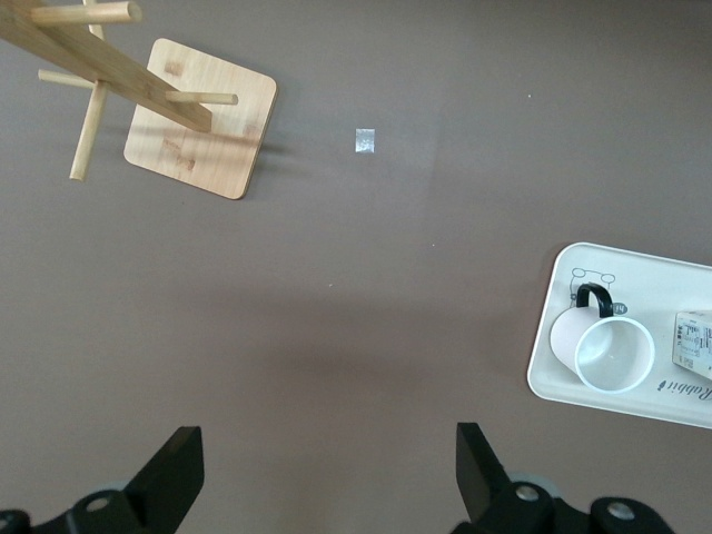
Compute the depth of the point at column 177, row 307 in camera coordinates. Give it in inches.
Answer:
The camera is 23.2 in from the point at column 177, row 307.
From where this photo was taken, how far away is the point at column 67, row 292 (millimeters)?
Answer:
Its depth is about 587 mm.
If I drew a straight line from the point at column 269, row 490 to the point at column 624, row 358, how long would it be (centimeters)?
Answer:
52.1 cm
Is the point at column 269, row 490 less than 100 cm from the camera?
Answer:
Yes
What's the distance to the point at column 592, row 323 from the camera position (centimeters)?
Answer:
Looks like 50.7 cm.
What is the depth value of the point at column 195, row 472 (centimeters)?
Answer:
It's 14.5 cm away.
